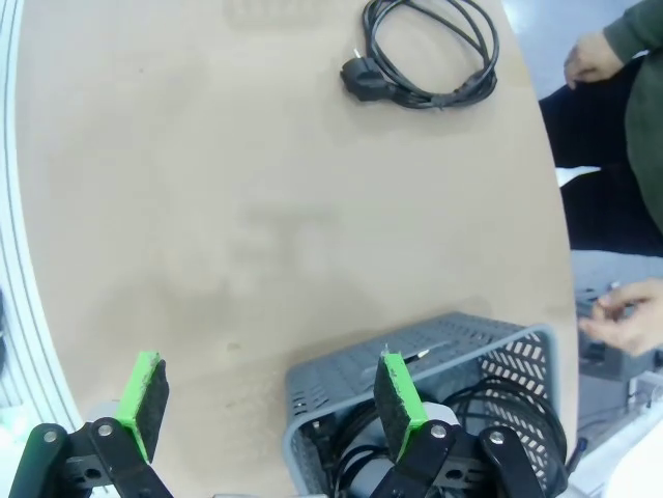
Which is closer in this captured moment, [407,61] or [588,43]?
[407,61]

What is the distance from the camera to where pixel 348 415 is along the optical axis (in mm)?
351

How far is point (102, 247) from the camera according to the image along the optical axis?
0.31 metres

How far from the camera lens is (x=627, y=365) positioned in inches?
41.18

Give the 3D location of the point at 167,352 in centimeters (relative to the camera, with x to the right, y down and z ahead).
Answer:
(-15.4, 8.7, 32.4)

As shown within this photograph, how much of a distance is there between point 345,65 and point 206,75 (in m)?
0.13

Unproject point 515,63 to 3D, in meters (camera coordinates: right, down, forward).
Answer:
(0.230, -0.245, 0.391)

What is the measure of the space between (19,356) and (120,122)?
26.6 cm

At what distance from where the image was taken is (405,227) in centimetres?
36.7

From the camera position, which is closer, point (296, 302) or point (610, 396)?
point (296, 302)

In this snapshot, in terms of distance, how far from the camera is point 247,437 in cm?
34.2

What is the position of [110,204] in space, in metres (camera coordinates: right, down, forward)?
(-0.206, -0.050, 0.307)

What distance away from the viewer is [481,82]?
0.35 metres

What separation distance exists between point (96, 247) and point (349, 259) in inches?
9.53

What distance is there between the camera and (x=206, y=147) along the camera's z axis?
32.4 cm

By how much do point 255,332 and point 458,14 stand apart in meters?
0.43

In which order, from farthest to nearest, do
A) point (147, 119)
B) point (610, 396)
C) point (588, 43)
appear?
point (610, 396) → point (588, 43) → point (147, 119)

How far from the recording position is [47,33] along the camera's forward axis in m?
0.28

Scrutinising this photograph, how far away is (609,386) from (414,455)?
211.2 centimetres

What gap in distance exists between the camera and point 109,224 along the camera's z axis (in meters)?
0.31

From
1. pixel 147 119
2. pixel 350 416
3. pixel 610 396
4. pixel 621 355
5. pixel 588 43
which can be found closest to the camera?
pixel 147 119

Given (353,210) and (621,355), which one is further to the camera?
(621,355)

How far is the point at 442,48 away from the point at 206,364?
41.9cm
